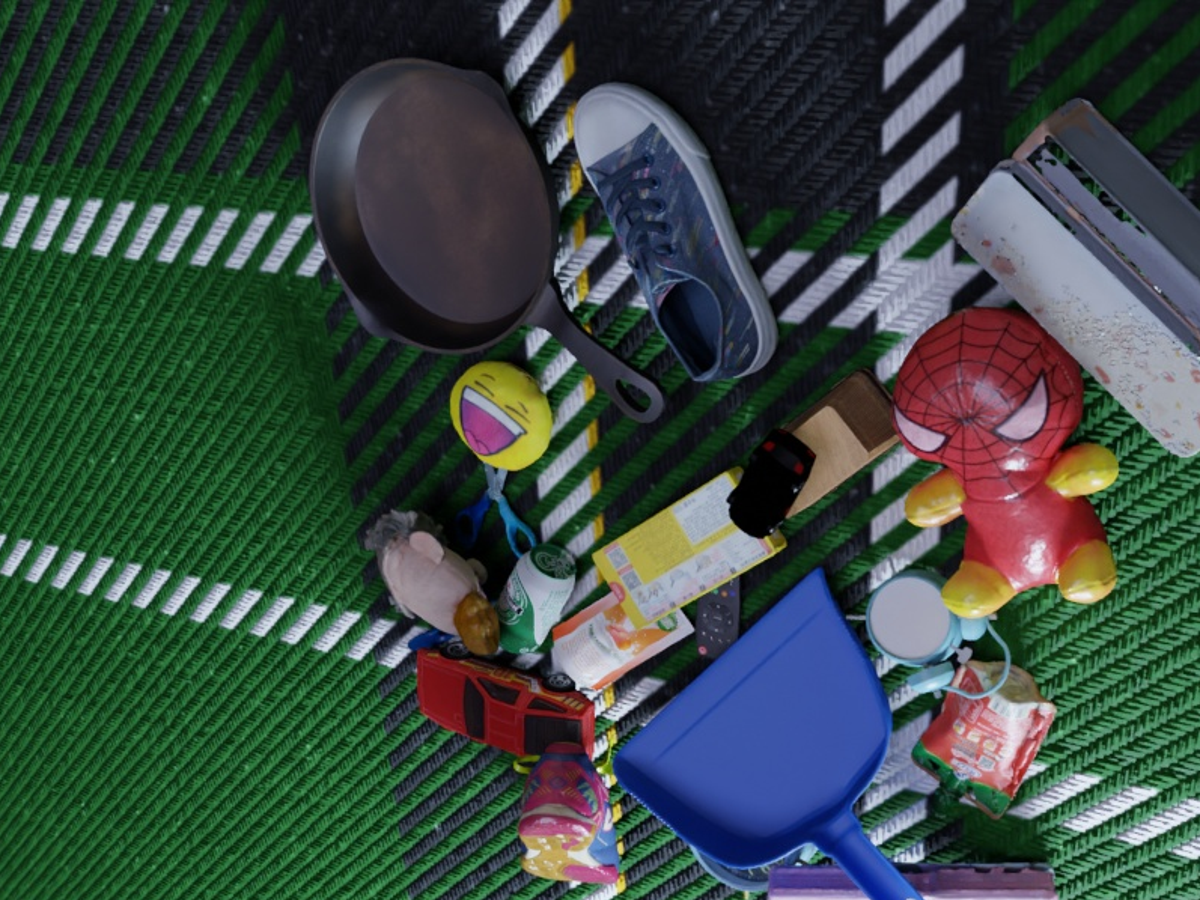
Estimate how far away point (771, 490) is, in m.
0.971
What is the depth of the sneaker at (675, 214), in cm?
99.6
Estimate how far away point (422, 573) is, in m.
1.174
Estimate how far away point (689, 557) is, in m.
1.100
